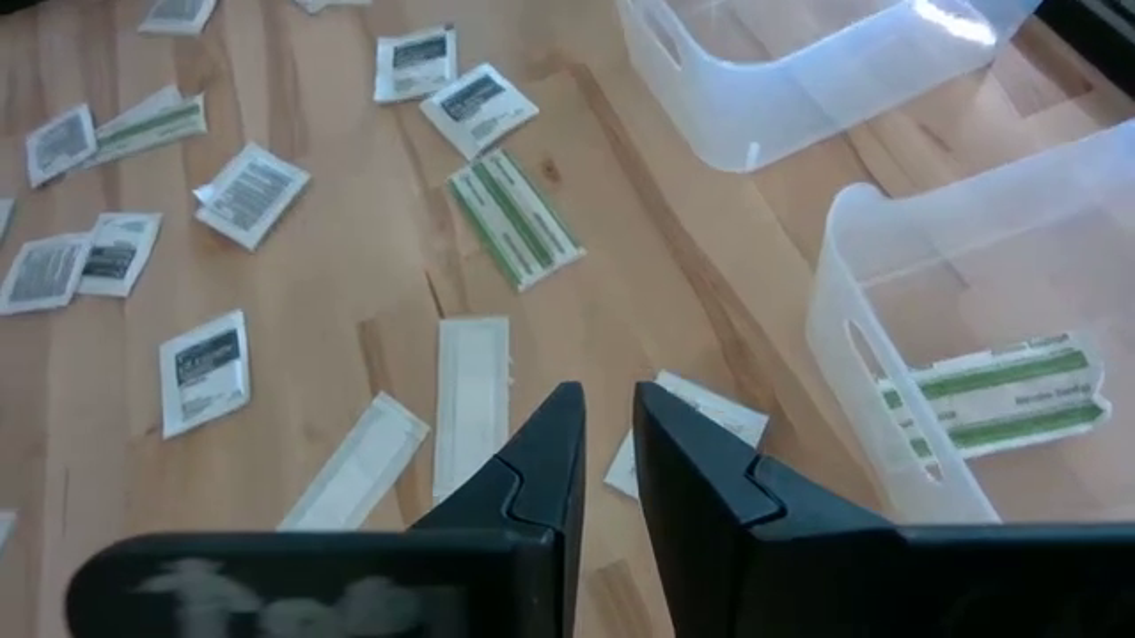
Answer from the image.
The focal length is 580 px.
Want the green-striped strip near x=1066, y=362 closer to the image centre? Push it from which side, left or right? right
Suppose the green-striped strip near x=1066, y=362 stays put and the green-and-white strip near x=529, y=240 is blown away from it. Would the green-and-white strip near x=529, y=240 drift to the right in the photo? no
